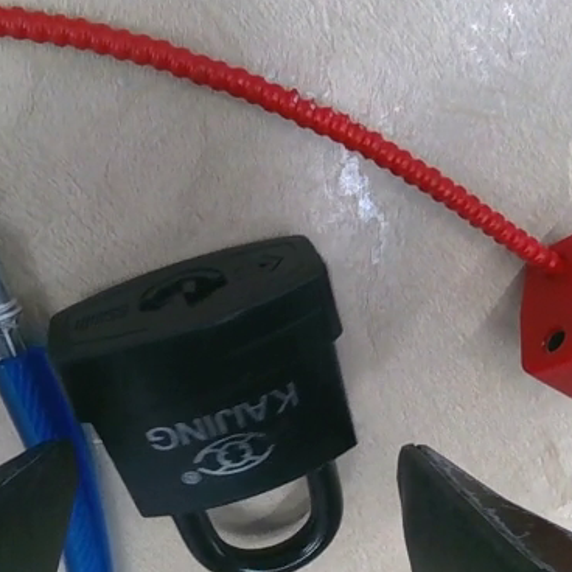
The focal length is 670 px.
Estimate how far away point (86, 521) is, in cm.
16.5
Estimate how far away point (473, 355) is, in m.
0.171
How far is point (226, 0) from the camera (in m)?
0.124
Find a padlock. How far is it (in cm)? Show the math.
Position in the image: (204, 378)
Edge pixels: (110, 453), (344, 386)
Span in the image = sqrt((344 - 110)^2 + (453 - 386)^2) = 243 px
Physical span ≈ 4.9 cm
Depth = focal length * physical span / span in the image = 670 * 4.9 / 243 = 13.5 cm
